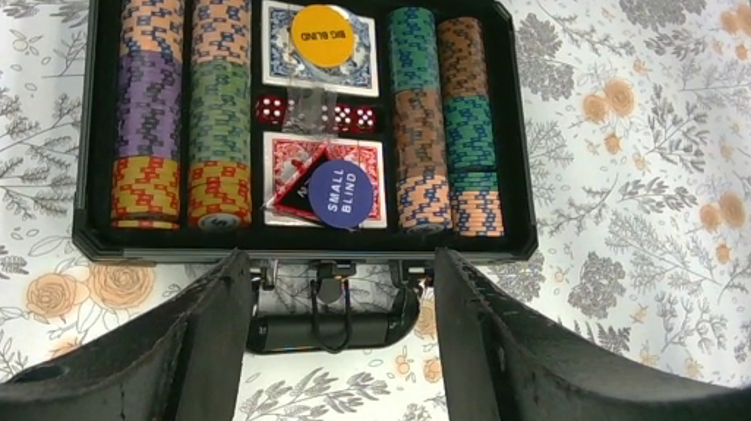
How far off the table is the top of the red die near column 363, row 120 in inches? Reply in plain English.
Measured up from the table, the highest point of the red die near column 363, row 120 is at 1 in.
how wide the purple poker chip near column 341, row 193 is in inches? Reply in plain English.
The true width of the purple poker chip near column 341, row 193 is 2 in.
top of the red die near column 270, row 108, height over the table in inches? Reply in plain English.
The top of the red die near column 270, row 108 is 1 in above the table.
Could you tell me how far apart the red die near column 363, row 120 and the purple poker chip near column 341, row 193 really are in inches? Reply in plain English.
Measured point to point, the red die near column 363, row 120 and the purple poker chip near column 341, row 193 are 3 in apart.
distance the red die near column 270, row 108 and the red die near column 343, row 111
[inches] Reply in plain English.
In the real scene, the red die near column 270, row 108 and the red die near column 343, row 111 are separated by 2 in, point to point.
